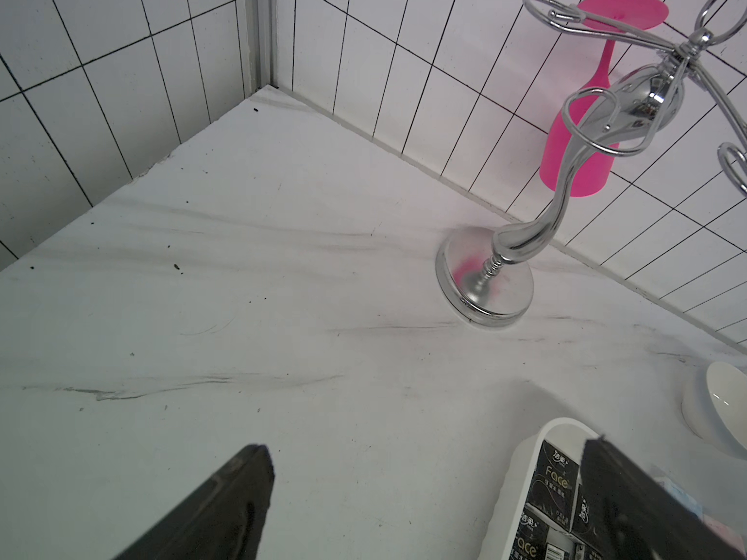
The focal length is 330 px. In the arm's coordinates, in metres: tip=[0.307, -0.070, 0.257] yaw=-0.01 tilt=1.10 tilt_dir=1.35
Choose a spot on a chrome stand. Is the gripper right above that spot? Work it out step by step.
Chrome stand: pixel (483, 271)
Spot straight below the gripper: (312, 489)
Error right in the picture ≈ 0.186 m
Error up in the picture ≈ 0.236 m
Picture right, in the arm's axes = (cos(yaw), sin(yaw)) = (cos(-0.01), sin(-0.01)) = (1.000, -0.010)
Picture up, in the arm's axes = (-sin(yaw), cos(yaw)) = (0.010, 1.000)
Move = error right × picture right + error up × picture up = 0.186 × (1.000, -0.010) + 0.236 × (0.010, 1.000) = (0.188, 0.234) m
New position = tip + move = (0.307, -0.070) + (0.188, 0.234) = (0.495, 0.164) m
Distance to move = √(0.188² + 0.234²) = 0.300 m
Lined up (within 0.02 m)? 0.300 ≥ 0.02, so no
